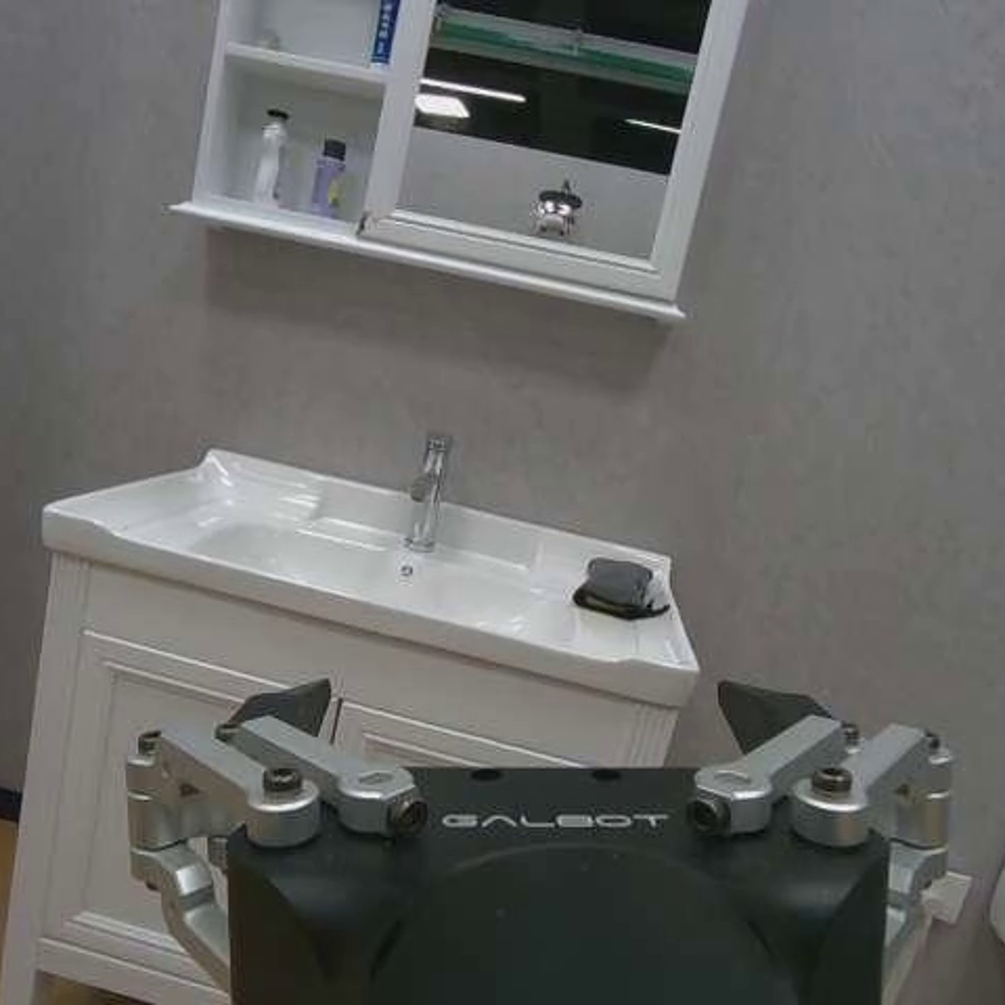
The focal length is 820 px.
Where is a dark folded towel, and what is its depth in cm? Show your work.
Location: (620, 585)
Edges: (585, 581), (669, 598)
Apparent span = √((669 - 585)² + (598 - 581)²) = 86 px
Actual span ≈ 12.6 cm
Depth = focal length × actual span / apparent span = 820 × 12.6 / 86 = 120.1 cm
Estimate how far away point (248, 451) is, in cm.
141.5
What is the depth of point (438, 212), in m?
1.23
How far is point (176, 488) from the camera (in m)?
1.25
